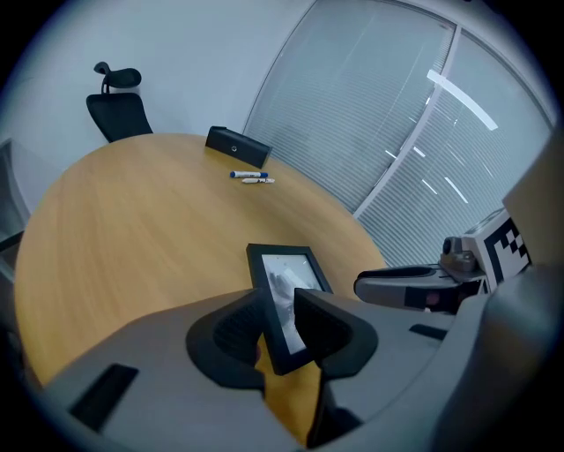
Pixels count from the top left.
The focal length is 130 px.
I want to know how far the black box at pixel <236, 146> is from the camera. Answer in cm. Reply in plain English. Close to 44.6 cm.
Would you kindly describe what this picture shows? A gripper is over a wooden table with a black-framed item, two pens or markers and a dark box on it, with a black chair and window blinds in the background.
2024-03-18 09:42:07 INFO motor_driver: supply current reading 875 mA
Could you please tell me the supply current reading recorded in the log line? 875 mA
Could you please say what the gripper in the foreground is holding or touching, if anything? It seems to be at the black-framed item, though contact is unclear.
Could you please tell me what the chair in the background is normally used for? It is normally used for sitting on.
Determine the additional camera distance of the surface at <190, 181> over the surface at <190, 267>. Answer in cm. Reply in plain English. Looks like 11.5 cm.
